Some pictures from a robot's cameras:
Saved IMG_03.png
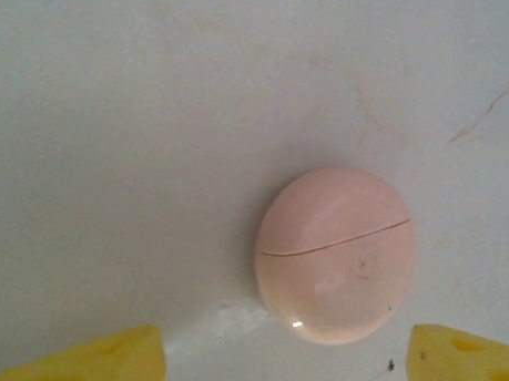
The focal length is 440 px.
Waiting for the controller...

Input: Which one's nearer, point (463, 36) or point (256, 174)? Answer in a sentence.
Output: That's point (256, 174).
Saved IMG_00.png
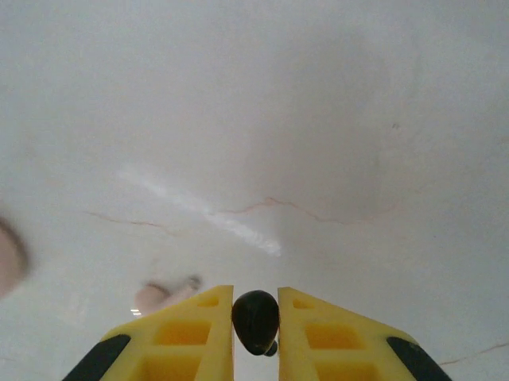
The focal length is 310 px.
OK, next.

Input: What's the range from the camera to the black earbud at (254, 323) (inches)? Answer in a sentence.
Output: The black earbud at (254, 323) sits about 3 in away.
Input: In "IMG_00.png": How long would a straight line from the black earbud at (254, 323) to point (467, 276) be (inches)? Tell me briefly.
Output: About 4 in.
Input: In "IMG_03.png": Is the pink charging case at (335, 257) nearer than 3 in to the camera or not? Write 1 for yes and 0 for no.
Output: 0
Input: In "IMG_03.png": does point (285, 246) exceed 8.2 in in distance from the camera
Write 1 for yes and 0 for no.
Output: 0
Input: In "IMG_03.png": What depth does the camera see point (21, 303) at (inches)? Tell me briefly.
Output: Around 4 in.
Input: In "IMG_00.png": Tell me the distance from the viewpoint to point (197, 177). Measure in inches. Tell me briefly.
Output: Depth: 5 in.
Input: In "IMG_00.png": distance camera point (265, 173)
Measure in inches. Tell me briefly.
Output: Close to 5 in.
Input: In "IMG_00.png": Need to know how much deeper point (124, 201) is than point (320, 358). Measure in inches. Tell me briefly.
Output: By about 3 in.
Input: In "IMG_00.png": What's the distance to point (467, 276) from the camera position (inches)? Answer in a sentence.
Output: It's roughly 5 in from the lens.
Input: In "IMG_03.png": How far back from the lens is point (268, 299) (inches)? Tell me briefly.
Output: About 5 in.
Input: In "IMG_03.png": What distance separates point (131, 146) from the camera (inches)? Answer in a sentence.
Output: Its depth is about 4 in.
